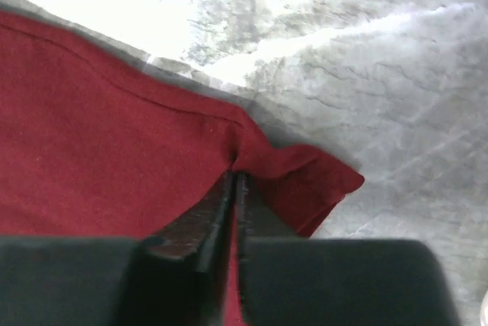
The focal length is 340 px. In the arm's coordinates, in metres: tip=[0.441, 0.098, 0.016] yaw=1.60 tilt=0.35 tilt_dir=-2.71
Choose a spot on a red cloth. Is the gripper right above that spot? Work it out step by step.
Red cloth: at (86, 147)
Going straight down, the gripper lands at: (236, 178)
Error right in the image: about -0.069 m
Error up in the image: about 0.012 m
Image right, in the arm's axes = (cos(yaw), sin(yaw)) = (cos(1.60), sin(1.60)) = (-0.029, 1.000)
Image up, in the arm's axes = (-sin(yaw), cos(yaw)) = (-1.000, -0.029)
Move = error right * image right + error up * image up = -0.069 * (-0.029, 1.000) + 0.012 * (-1.000, -0.029) = (-0.010, -0.069) m
Target = tip + move = (0.441, 0.098) + (-0.010, -0.069) = (0.431, 0.029) m
Length of the move = sqrt((-0.010)^2 + (-0.069)^2) = 0.070 m
Lined up (within 0.02 m)? 0.070 >= 0.02, so no
